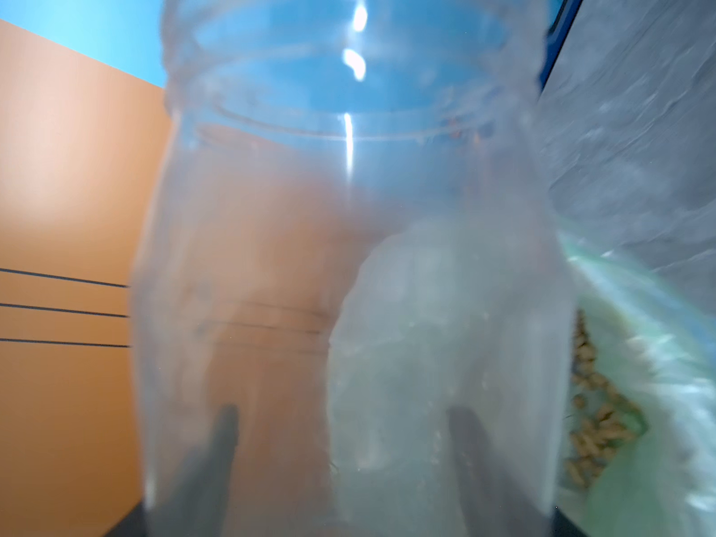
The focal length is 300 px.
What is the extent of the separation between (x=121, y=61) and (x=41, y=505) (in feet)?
1.675

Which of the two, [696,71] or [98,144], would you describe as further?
[696,71]

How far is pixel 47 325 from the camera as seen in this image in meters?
0.308

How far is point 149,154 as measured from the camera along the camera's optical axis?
0.298m

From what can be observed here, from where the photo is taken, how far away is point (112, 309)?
1.086 ft

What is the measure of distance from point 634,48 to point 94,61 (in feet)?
1.981

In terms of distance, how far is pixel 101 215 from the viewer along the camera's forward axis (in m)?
0.297

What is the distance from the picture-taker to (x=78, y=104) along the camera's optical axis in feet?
0.859

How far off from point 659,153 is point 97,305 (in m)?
0.651

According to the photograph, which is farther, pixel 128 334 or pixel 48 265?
pixel 128 334

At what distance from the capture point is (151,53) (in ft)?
0.894

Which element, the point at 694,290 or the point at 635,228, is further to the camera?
the point at 635,228

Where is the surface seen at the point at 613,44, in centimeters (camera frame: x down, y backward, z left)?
(-27.8, -40.7, -33.8)

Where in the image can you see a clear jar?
(344,279)

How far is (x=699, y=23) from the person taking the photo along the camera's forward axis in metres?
0.342

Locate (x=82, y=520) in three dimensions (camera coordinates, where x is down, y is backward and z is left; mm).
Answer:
(326, -404, 381)

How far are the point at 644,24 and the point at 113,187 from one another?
0.645 meters

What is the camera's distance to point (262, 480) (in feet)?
0.702
